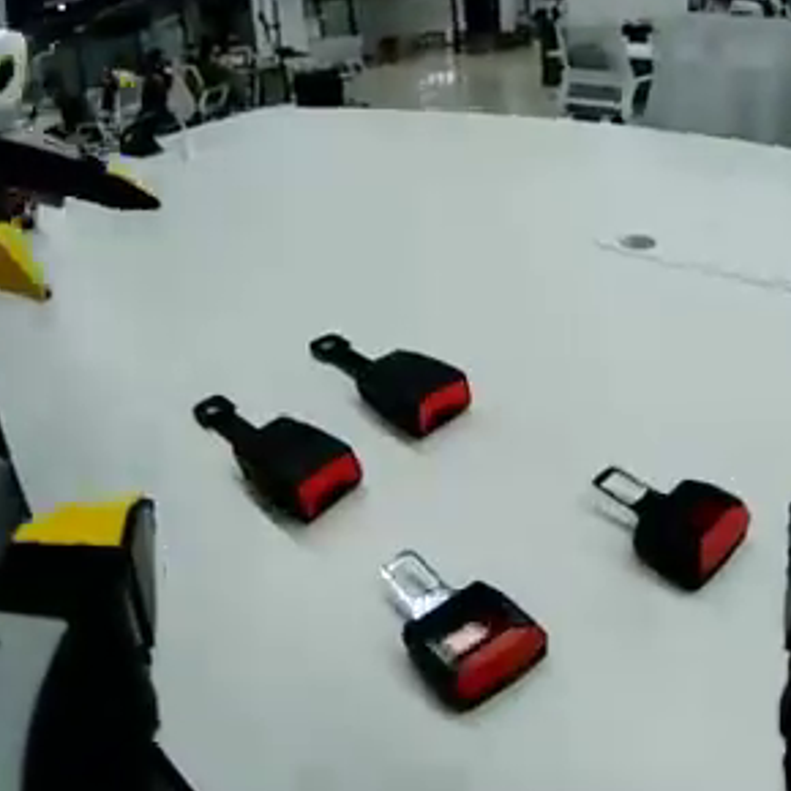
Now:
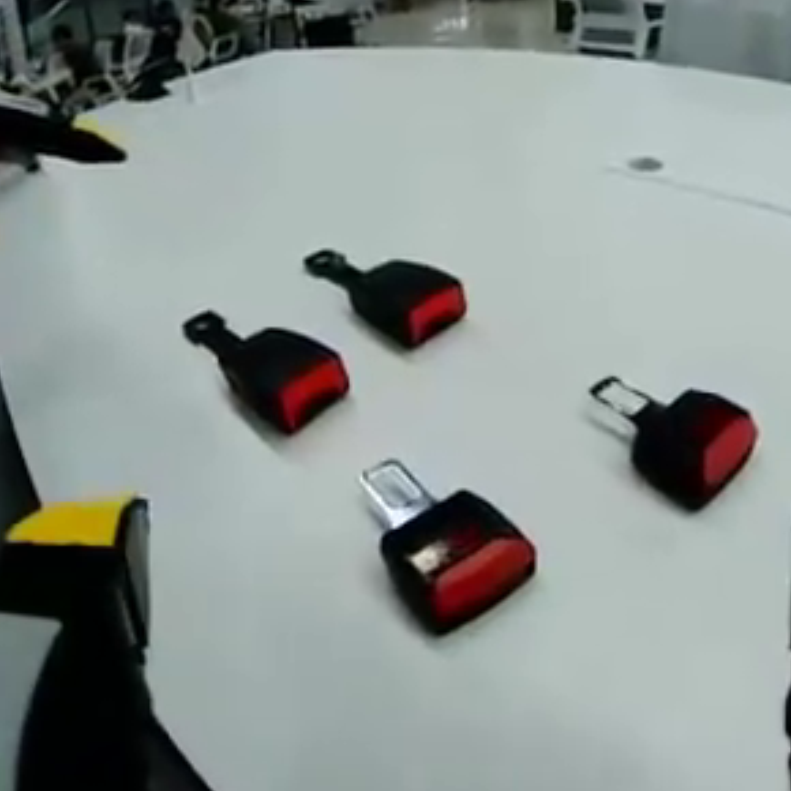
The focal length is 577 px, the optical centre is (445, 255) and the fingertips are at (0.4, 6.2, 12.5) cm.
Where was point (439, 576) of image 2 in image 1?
[459, 662]
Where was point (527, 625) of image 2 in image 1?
[542, 705]
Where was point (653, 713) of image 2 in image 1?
[660, 778]
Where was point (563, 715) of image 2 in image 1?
[578, 785]
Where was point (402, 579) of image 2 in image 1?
[423, 664]
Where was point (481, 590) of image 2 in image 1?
[498, 673]
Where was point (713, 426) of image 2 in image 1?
[709, 515]
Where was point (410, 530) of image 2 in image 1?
[430, 620]
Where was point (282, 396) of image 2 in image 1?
[298, 486]
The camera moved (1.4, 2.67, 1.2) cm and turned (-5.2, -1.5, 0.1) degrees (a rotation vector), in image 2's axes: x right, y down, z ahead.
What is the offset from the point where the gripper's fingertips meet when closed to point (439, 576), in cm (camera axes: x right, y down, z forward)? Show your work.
In image 1: (459, 662)
Lens distortion: too large to triangulate
Depth ≈ 18.6 cm
Right of the camera ≈ -0.2 cm
Down from the camera ≈ 11.7 cm
From the fingertips = (right, down, depth) - fingertips = (-0.2, 11.7, 18.6) - (0.4, 6.2, 12.5) = (-0.6, 5.5, 6.1) cm
Between the fingers? no
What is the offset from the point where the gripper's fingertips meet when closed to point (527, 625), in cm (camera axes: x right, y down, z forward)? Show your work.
In image 1: (542, 705)
Lens distortion: too large to triangulate
Depth ≈ 18.8 cm
Right of the camera ≈ 3.2 cm
Down from the camera ≈ 14.4 cm
From the fingertips = (right, down, depth) - fingertips = (3.2, 14.4, 18.8) - (0.4, 6.2, 12.5) = (2.8, 8.2, 6.3) cm
Between the fingers? no
